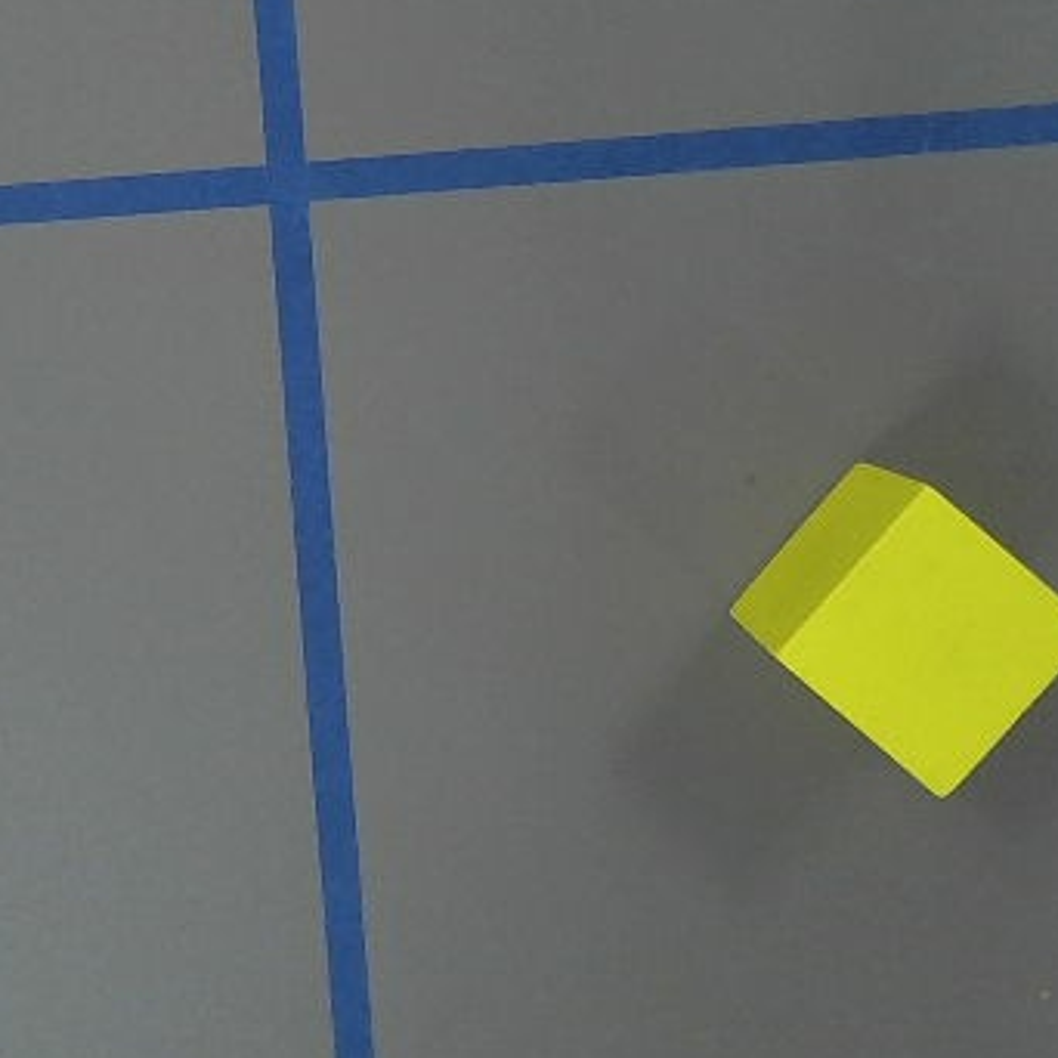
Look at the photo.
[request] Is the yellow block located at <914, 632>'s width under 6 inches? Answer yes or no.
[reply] Yes.
